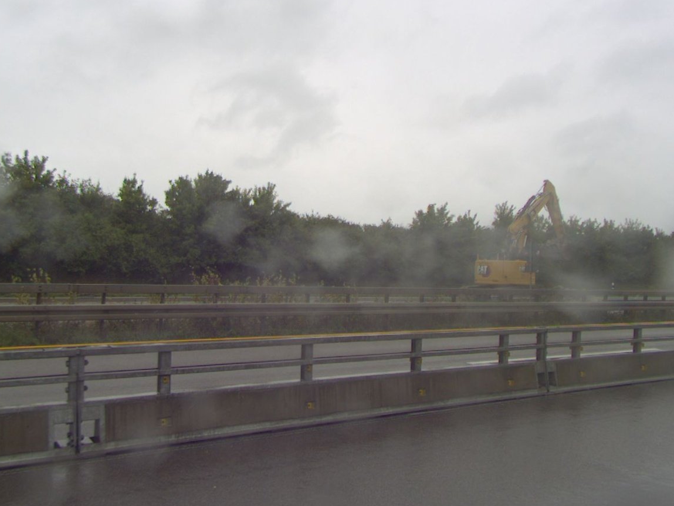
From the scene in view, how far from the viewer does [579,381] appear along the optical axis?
8408 millimetres

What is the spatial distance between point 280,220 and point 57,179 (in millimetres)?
16508

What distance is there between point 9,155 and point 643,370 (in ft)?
114

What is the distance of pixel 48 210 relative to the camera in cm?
3397

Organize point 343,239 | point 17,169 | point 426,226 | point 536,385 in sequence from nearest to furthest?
point 536,385, point 17,169, point 343,239, point 426,226

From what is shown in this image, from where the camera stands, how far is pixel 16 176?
33.1m

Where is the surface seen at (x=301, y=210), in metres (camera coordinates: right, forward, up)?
(-3.18, 50.36, 3.55)

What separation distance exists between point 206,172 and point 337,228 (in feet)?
40.0

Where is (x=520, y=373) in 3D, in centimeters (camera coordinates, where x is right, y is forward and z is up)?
(228, 767, -147)

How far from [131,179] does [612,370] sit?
112 feet

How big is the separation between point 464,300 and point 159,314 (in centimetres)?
970

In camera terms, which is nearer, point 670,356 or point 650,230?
point 670,356

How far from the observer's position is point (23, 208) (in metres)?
32.0

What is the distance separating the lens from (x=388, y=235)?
5214cm

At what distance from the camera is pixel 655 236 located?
7599cm

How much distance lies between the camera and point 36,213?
107 ft

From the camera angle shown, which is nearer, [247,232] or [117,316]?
[117,316]

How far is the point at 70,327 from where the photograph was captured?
36.8 feet

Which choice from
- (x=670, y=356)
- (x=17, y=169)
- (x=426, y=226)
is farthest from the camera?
(x=426, y=226)

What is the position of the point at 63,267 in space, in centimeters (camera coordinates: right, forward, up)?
(-1708, 3418, -87)

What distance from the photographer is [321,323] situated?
15.1 meters

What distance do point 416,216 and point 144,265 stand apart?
28222 mm

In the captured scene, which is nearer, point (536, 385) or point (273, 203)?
point (536, 385)
